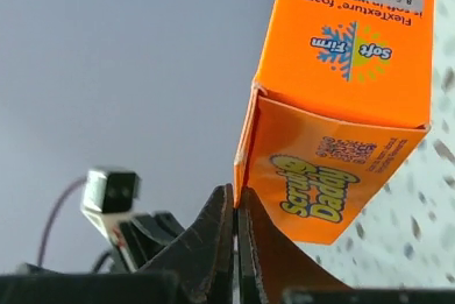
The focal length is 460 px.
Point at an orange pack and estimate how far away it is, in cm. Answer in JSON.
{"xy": [339, 111], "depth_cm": 10.3}
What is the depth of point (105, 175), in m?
0.42
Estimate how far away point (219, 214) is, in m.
0.12
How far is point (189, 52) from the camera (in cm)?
79.7
